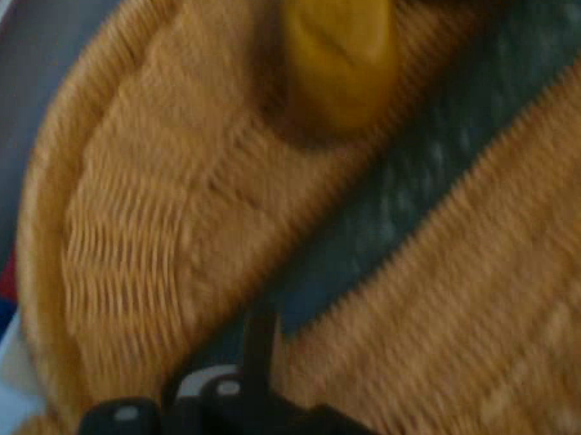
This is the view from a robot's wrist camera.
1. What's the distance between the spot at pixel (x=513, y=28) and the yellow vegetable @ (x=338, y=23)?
About 7.1 cm.
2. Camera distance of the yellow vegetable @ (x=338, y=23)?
About 31.9 cm.
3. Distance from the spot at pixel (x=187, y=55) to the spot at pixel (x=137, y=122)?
About 4.0 cm.
